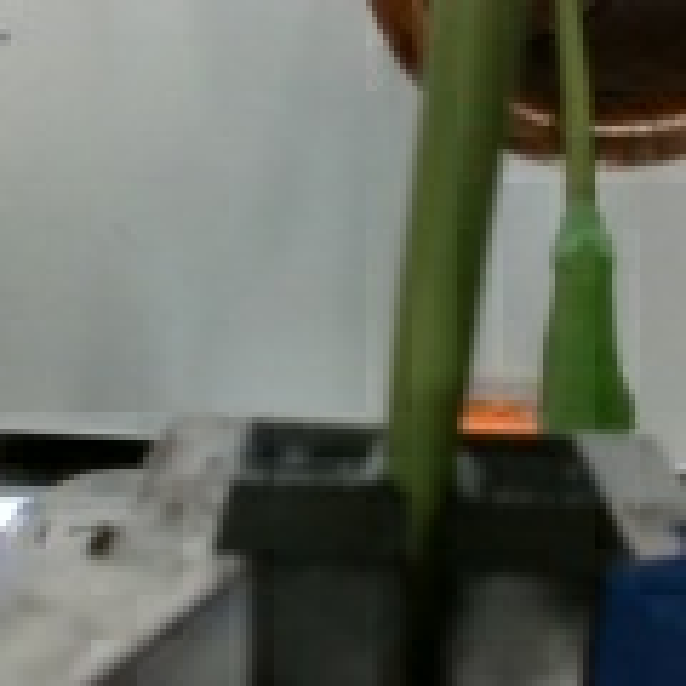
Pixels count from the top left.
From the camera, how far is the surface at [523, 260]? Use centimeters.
Estimated at 30.6 cm.
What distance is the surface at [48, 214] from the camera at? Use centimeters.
The camera is 30.0 cm from the surface at [48, 214].
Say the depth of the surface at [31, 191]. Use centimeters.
It's about 29.6 cm away.
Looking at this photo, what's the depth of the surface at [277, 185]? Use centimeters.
The camera is 29.6 cm from the surface at [277, 185].
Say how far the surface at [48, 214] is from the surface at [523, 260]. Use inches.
~6.5 in
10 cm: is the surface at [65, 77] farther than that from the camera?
yes
